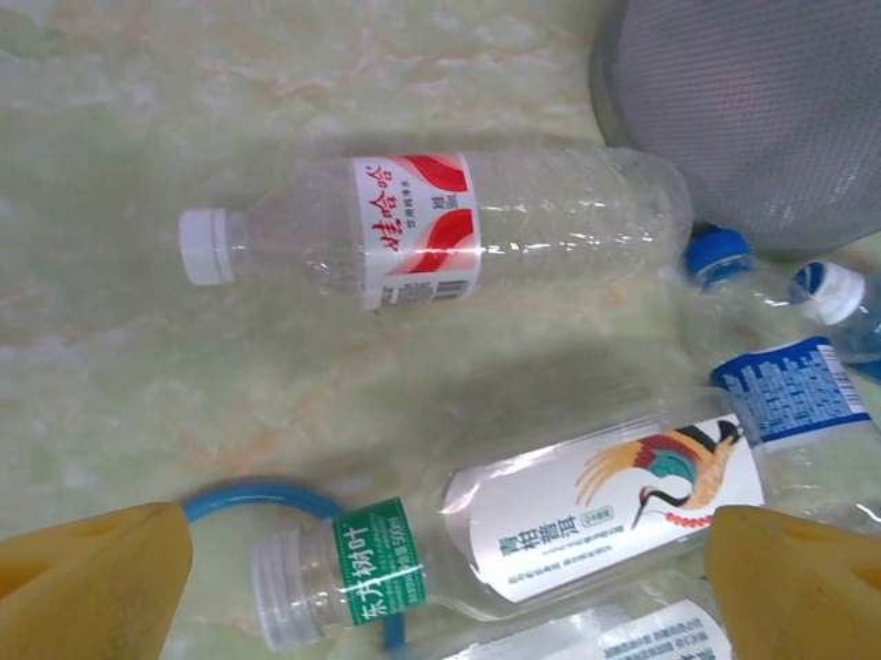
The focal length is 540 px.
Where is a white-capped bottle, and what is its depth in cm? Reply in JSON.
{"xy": [395, 230], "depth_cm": 21.5}
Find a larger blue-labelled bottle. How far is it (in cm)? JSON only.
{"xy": [818, 450], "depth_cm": 23.5}
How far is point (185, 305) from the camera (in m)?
0.251
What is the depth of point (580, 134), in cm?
32.2
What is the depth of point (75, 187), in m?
0.257
